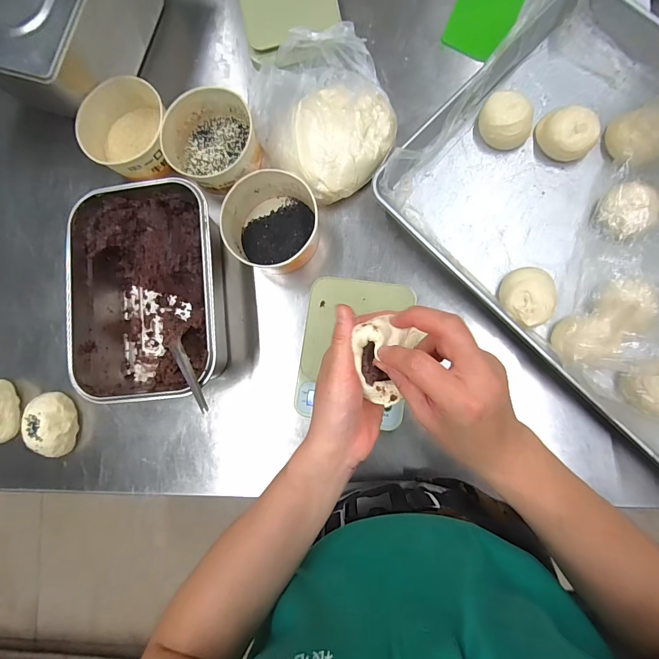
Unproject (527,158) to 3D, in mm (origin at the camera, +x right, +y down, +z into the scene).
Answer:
(280, -242, 504)

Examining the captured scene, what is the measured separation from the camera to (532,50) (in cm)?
50.7

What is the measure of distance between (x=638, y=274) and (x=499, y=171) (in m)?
0.22

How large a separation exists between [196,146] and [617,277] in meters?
0.58

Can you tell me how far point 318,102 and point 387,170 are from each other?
128mm

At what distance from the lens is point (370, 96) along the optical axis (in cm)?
48.6

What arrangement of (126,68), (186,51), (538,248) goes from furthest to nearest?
(186,51)
(126,68)
(538,248)

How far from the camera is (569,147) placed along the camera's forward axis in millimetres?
474

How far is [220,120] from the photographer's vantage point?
0.52 meters

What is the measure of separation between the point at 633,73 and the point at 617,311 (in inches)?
13.56

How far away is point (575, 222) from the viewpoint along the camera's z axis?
1.609 ft

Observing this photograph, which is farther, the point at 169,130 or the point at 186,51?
the point at 186,51

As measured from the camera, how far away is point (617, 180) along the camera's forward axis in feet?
1.49

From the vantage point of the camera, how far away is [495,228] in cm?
50.3

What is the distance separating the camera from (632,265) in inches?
16.45

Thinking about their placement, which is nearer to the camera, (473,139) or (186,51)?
(473,139)

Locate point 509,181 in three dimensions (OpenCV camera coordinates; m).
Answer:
(0.255, -0.210, 0.504)

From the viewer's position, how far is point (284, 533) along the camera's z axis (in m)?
0.29

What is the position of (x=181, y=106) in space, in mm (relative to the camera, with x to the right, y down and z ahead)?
(-204, -308, 493)

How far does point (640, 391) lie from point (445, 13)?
1.951ft

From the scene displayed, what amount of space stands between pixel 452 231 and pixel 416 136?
0.14m

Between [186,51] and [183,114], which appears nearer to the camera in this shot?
[183,114]

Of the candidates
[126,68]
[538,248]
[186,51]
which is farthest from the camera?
[186,51]
